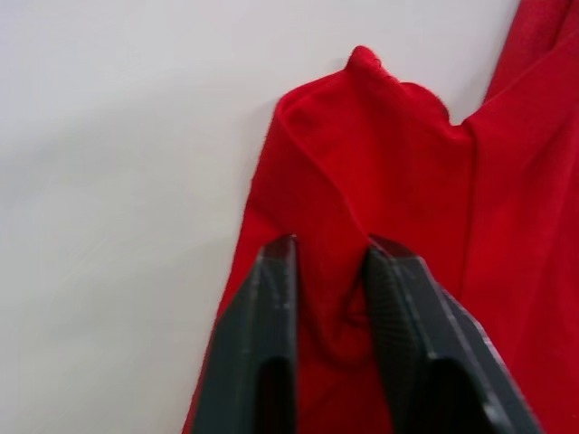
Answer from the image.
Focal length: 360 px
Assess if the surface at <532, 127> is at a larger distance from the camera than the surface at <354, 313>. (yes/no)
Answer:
yes
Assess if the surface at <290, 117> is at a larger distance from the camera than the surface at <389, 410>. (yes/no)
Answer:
yes
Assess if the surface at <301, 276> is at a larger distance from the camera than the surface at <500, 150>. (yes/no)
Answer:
no
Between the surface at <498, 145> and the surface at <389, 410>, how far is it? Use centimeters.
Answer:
8.2 centimetres
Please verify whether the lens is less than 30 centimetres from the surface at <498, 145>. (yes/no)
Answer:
yes
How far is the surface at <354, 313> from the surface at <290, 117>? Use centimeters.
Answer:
5.7 centimetres
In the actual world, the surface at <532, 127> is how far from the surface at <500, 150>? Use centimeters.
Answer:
1.4 centimetres
